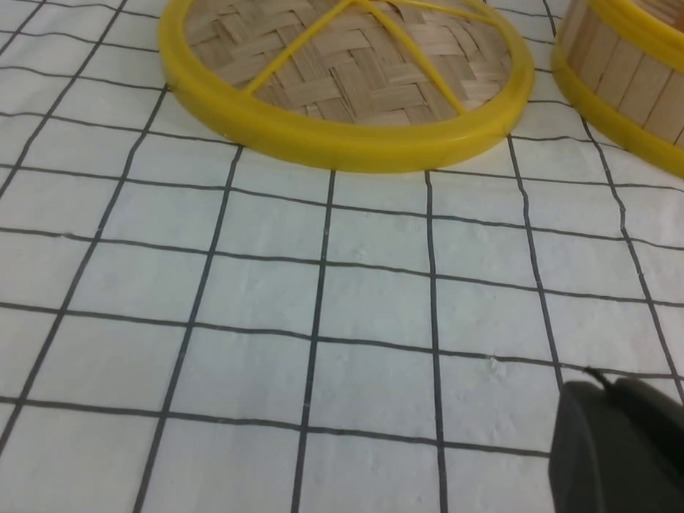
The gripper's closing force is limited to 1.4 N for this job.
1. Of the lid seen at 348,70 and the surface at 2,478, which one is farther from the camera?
the lid seen at 348,70
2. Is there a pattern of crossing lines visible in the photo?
Yes, a pattern of crossing lines is visible.
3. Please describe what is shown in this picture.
The picture shows a round woven lid-like object with a yellow rim and part of a round wooden container with yellow bands, both on a white surface with a dark grid pattern, with part of a dark gripper at the lower right.
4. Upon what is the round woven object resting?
On the white, dark-lined surface.
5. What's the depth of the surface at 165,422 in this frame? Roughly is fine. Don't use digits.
twenty-two centimetres
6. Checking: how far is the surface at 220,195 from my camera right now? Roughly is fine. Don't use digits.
thirty-one centimetres
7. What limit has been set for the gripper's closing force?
1.4 N
